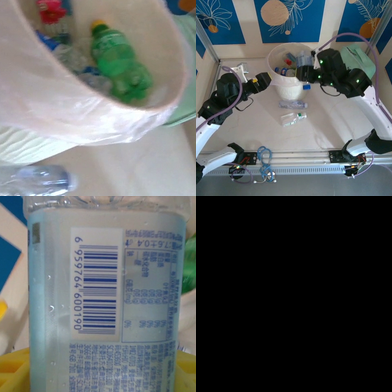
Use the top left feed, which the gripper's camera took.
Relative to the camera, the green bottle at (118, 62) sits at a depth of 37.0 centimeters.
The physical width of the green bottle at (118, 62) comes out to 5.9 centimeters.
